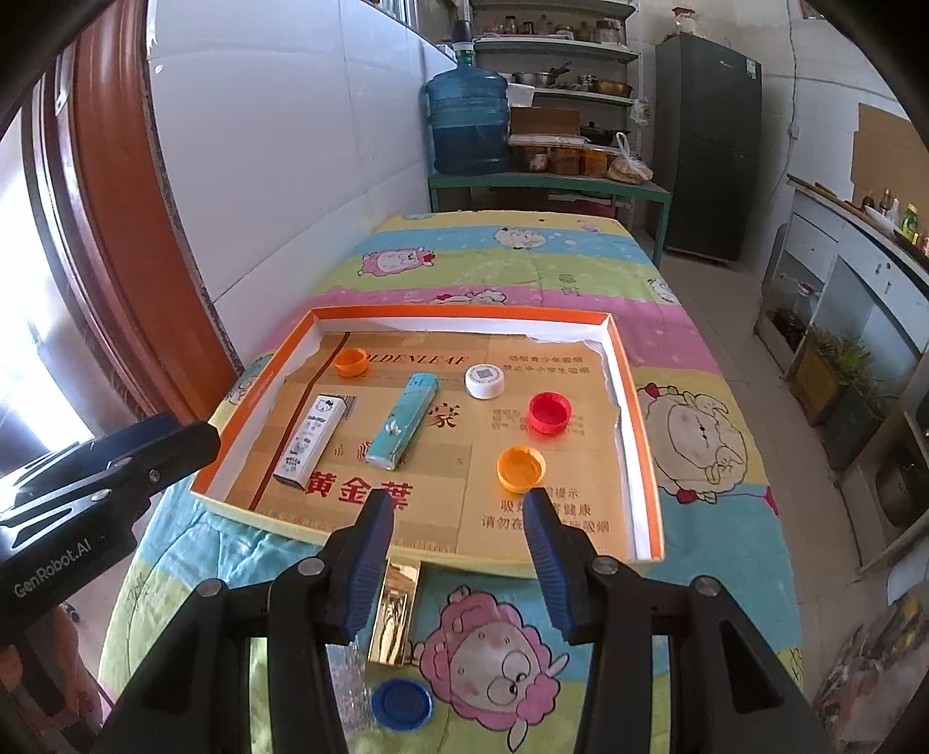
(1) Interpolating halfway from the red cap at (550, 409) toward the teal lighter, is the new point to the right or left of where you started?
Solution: left
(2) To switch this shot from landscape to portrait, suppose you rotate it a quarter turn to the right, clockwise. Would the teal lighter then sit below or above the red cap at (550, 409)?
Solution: above
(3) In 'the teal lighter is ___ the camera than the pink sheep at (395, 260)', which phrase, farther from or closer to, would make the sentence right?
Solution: closer to
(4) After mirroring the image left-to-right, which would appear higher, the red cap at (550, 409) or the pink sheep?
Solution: the pink sheep
